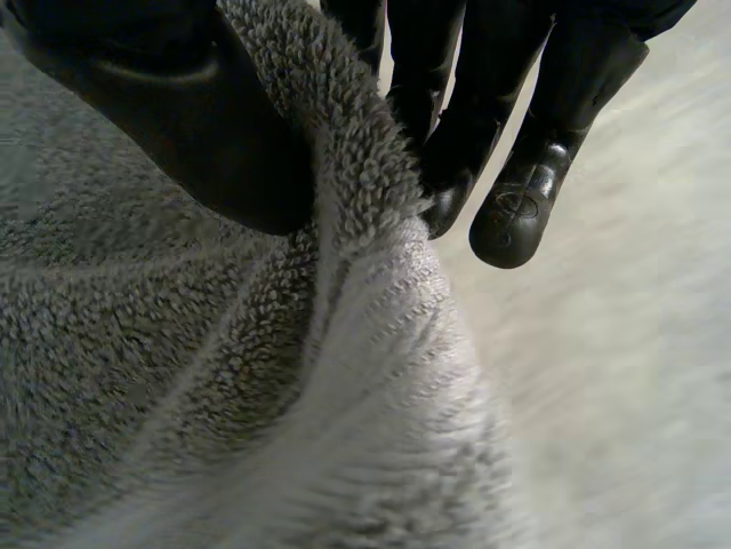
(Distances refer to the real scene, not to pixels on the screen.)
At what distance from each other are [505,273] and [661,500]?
1.025 ft

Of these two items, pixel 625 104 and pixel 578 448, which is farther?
pixel 625 104

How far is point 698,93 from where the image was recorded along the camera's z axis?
66.8cm

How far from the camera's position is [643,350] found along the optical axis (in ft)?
1.839

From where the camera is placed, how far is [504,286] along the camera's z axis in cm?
58.1

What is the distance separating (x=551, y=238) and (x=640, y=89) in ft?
0.951

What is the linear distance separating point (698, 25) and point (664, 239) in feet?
1.249

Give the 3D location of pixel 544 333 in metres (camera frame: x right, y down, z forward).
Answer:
(0.230, 0.079, 0.564)

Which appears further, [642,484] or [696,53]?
[696,53]

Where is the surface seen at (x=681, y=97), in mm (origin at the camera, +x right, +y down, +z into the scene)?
(478, -258, 666)

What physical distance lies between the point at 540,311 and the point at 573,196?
0.175 meters

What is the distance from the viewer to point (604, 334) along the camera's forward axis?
0.565m

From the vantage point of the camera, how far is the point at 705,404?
1.782 ft

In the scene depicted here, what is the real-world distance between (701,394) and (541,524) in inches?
10.13

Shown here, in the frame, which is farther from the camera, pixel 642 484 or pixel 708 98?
pixel 708 98

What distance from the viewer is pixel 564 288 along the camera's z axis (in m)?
0.582

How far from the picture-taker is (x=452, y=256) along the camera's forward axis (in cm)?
59.3

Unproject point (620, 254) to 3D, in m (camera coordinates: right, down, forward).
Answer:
(0.346, -0.022, 0.596)

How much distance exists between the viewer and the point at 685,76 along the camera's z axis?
2.220 feet

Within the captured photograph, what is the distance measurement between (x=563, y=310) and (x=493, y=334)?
9.8 centimetres

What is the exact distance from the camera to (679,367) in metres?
0.555
